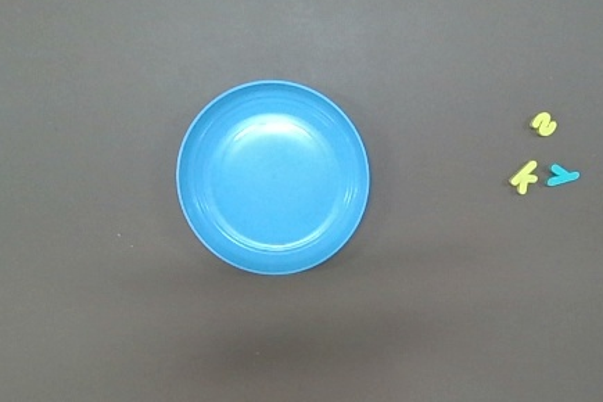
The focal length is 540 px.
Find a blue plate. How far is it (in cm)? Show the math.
Position in the image: (275, 178)
Endpoints: (175, 178), (370, 178)
Size in pixels = 370 − 175 = 195 px
Real size ≈ 20.0 cm
Depth = focal length × real size ÷ size in pixels = 540 × 20.0 ÷ 195 = 55.4 cm
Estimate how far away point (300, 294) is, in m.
0.610
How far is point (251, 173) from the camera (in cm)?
56.8
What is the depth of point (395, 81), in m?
0.554
